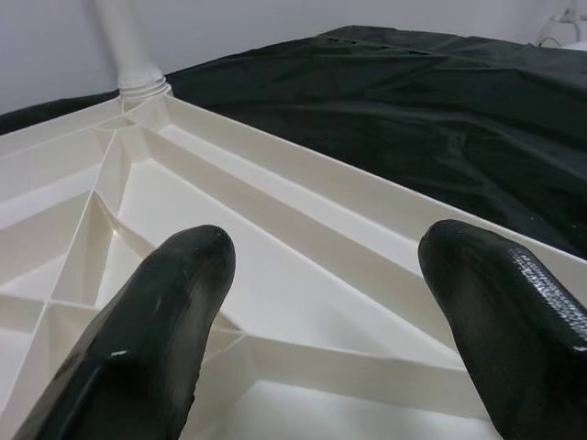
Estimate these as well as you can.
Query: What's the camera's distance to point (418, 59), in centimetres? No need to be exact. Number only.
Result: 48
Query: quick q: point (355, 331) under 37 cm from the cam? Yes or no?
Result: yes
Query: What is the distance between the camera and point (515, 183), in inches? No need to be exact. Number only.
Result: 10
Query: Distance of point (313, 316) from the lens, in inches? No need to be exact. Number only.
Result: 7
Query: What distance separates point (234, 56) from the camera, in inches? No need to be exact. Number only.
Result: 21
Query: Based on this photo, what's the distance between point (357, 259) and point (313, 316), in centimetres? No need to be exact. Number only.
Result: 4
